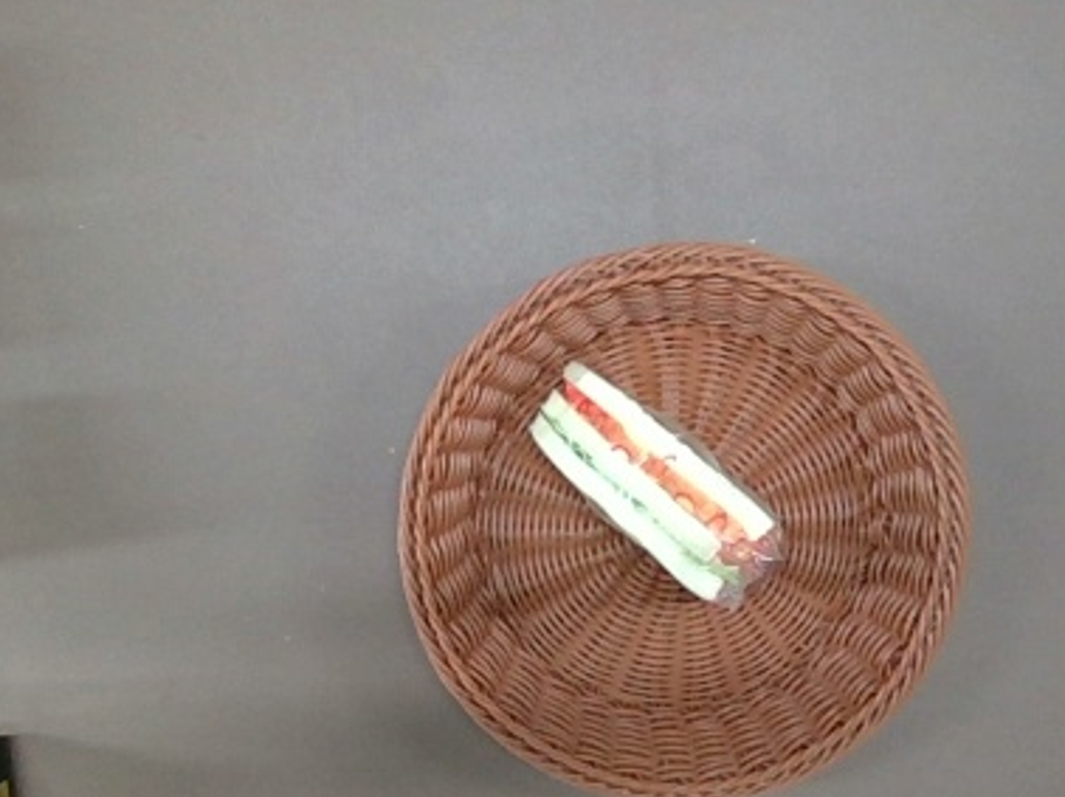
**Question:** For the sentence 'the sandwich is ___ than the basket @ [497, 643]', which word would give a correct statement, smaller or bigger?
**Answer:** Smaller.

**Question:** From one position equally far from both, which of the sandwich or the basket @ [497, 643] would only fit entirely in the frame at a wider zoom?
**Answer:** The basket.

